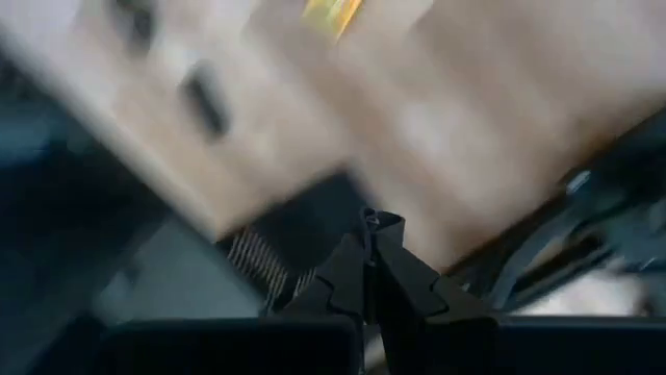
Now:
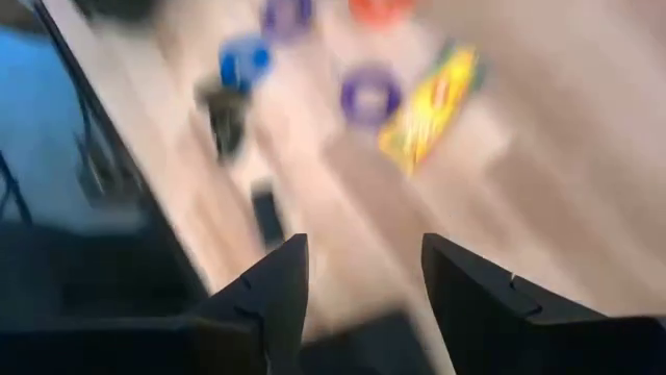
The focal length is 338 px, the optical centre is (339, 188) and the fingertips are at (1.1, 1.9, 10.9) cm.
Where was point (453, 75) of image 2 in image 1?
out of view
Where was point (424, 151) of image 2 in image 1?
[347, 19]
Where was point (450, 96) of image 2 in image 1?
out of view
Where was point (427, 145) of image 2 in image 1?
[349, 12]
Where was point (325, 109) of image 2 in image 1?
out of view
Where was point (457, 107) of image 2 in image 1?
out of view
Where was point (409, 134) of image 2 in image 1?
[330, 6]
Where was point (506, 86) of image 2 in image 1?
out of view
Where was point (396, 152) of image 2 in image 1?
[320, 22]
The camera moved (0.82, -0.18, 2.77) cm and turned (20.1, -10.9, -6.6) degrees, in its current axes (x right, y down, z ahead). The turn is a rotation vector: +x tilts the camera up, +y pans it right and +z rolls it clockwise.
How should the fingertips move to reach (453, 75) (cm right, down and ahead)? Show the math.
Match in image 1: out of view, so can't triangulate
Depth ≈ 26.0 cm
Right of the camera = (x - centre x) · depth / focal length = (453 - 339) · 26.0 / 338 = 8.8 cm
Down from the camera = (y - centre y) · depth / focal length = (75 - 188) · 26.0 / 338 = -8.7 cm
Offset = (right, down, depth) - fingertips = (8.8, -8.7, 26.0) - (1.1, 1.9, 10.9) = (7.7, -10.6, 15.1) cm
Between the fingers? no
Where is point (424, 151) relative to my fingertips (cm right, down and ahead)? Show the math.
Match in image 1: (347, 19)
Lens distortion: small
Without the rotation = (347, 19) rotated by (-20.1, 10.9, 6.6) degrees = (420, 153)
Shift in x = 420 - 424 = -4 px, too small to triangulate
Depth ≈ 27.0 cm
Right of the camera = (x - centre x) · depth / focal length = (424 - 339) · 27.0 / 338 = 6.8 cm
Down from the camera = (y - centre y) · depth / focal length = (151 - 188) · 27.0 / 338 = -3.0 cm
Offset = (right, down, depth) - fingertips = (6.8, -3.0, 27.0) - (1.1, 1.9, 10.9) = (5.7, -4.9, 16.1) cm
Between the fingers? no
